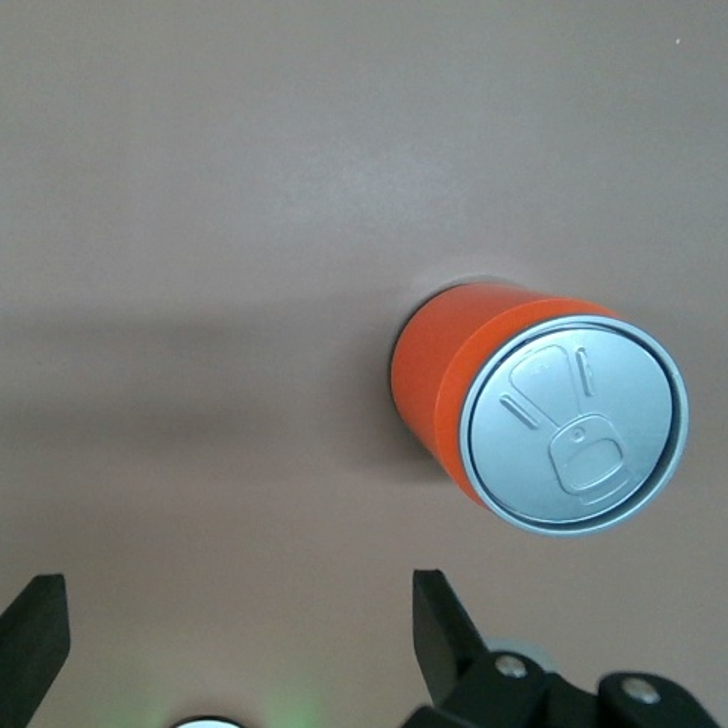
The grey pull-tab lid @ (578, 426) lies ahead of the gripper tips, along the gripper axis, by 25.0 centimetres.
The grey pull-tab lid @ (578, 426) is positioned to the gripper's right.
